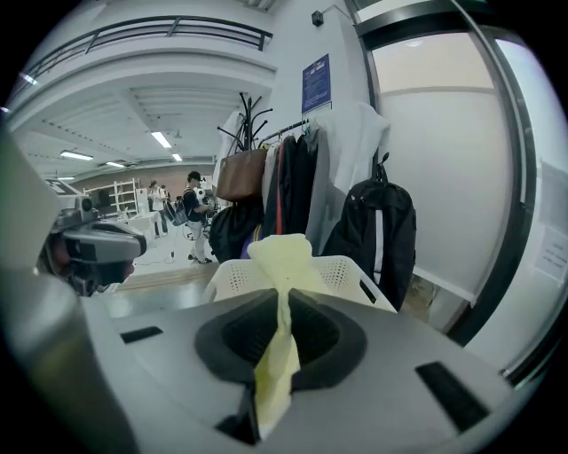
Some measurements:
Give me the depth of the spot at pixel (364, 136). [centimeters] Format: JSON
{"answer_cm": 42.6}
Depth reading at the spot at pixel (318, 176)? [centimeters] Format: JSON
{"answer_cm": 50.7}
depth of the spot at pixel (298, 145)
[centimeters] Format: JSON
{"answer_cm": 60.9}
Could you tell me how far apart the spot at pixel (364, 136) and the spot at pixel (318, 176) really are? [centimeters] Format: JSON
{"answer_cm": 25.4}
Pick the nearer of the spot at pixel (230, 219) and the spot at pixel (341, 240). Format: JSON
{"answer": "spot at pixel (341, 240)"}
